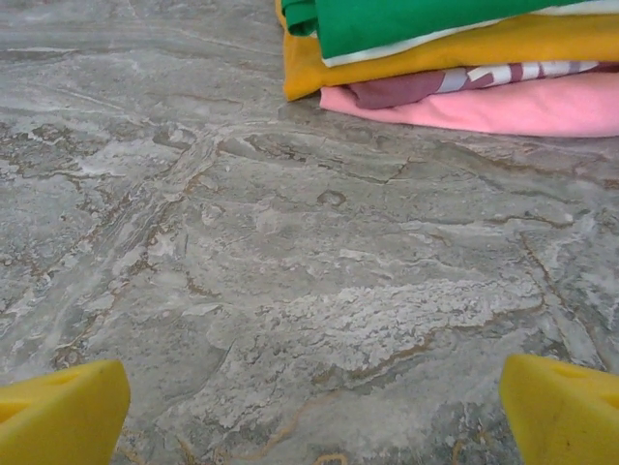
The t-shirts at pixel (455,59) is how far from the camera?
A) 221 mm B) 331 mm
A)
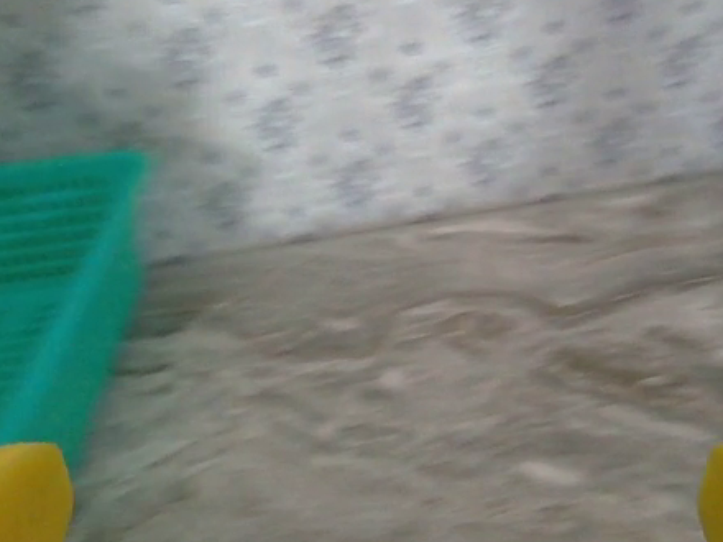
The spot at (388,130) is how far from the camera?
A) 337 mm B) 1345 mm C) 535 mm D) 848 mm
C)
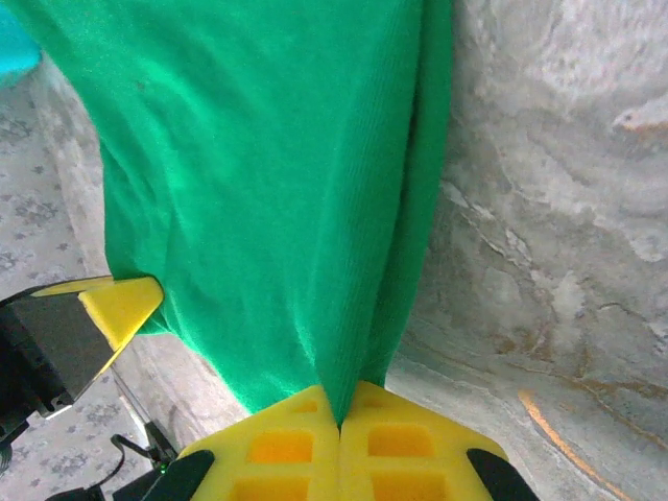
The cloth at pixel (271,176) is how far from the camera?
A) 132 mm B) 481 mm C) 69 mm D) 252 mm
A)
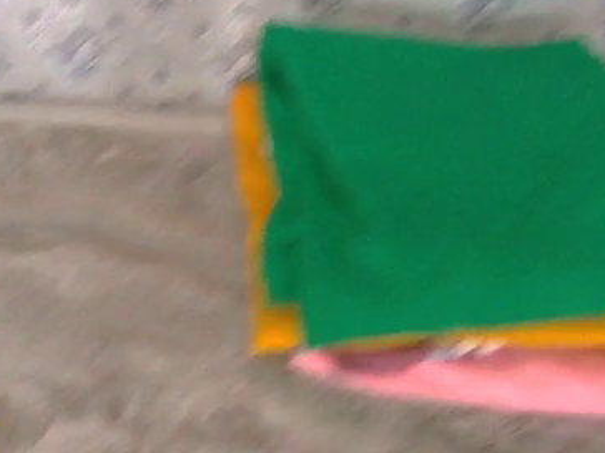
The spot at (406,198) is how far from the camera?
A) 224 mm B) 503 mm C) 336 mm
C)
